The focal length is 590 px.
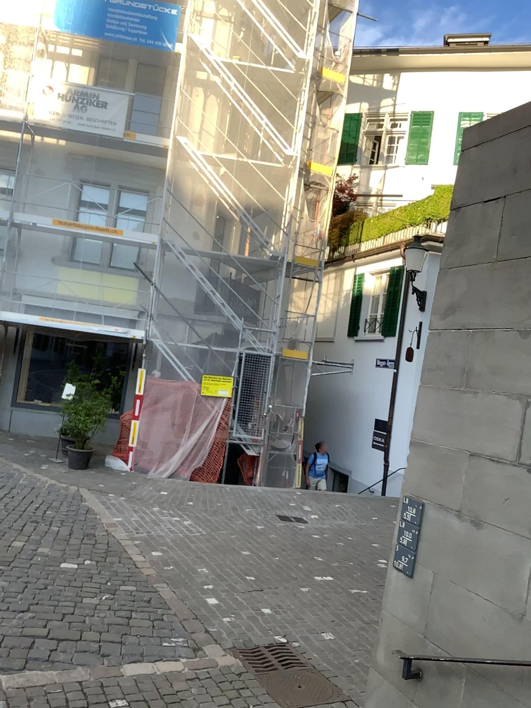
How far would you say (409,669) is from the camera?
2715 millimetres

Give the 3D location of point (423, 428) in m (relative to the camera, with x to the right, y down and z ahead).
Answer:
(0.78, 0.40, 2.89)

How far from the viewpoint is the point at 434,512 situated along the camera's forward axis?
2723 mm

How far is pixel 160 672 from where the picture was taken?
4.14 meters

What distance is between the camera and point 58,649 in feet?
13.9

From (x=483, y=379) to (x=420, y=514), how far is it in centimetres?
72

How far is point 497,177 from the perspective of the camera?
2740 mm

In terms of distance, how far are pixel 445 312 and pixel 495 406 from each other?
58 centimetres

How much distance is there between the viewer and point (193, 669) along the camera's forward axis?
425 centimetres

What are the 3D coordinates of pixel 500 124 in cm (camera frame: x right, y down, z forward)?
(111, -104, 279)

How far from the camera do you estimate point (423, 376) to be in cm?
295

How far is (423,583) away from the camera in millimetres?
2707

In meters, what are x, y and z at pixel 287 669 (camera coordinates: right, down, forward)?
(0.17, 2.43, 4.45)

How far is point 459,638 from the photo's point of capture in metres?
2.46
